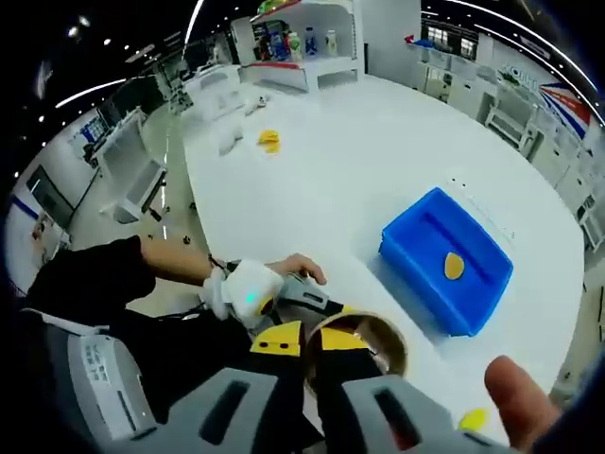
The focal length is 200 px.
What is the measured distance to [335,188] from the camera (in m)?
0.453

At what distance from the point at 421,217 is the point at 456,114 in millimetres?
747

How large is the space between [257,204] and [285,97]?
70.2cm

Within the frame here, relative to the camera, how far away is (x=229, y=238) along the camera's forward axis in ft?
1.354

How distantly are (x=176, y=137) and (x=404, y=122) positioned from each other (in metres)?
3.712

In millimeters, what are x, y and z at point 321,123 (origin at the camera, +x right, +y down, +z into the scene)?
(32, -365, 631)

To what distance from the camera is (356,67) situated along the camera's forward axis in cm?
84.5

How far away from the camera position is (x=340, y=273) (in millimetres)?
344

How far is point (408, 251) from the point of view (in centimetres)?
34.7

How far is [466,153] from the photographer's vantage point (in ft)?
1.608

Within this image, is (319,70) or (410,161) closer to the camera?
(410,161)

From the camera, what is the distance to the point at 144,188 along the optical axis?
38.02 inches

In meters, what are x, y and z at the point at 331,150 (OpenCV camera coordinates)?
(0.052, -0.218, 0.534)

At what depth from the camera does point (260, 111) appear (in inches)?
30.43

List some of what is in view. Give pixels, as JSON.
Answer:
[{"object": "blue box", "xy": [425, 270]}]

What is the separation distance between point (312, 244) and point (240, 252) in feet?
0.490

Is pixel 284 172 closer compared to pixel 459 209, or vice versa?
pixel 459 209

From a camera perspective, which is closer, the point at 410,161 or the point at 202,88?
the point at 410,161
